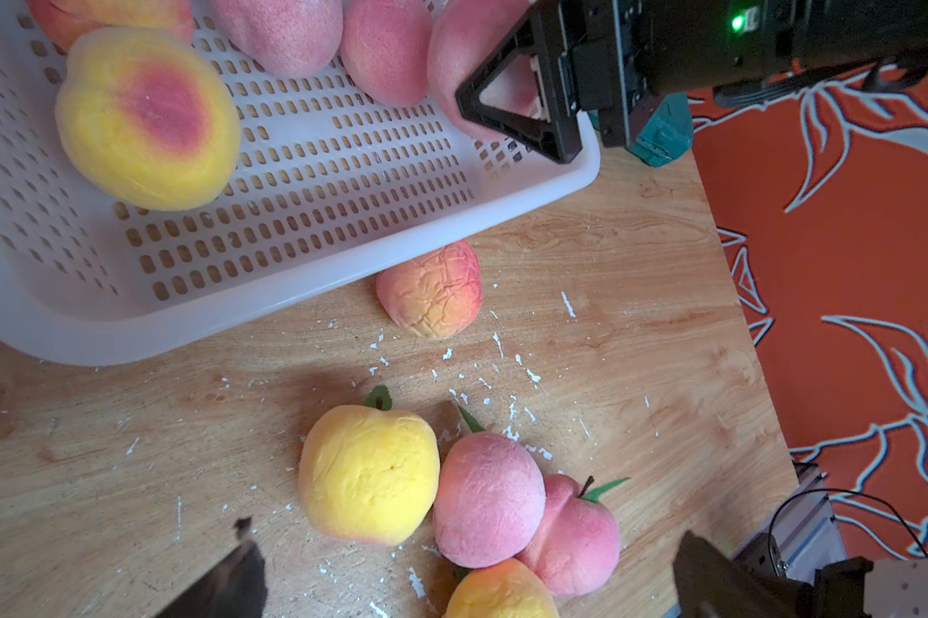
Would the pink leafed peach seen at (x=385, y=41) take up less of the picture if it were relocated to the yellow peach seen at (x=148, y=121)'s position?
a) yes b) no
b
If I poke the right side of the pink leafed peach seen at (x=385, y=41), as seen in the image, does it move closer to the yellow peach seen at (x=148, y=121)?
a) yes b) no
a
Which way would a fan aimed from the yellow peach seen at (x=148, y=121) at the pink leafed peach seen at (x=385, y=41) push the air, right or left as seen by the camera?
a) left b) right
b
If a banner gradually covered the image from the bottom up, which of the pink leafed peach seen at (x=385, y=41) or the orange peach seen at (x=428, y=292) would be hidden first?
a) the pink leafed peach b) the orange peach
b
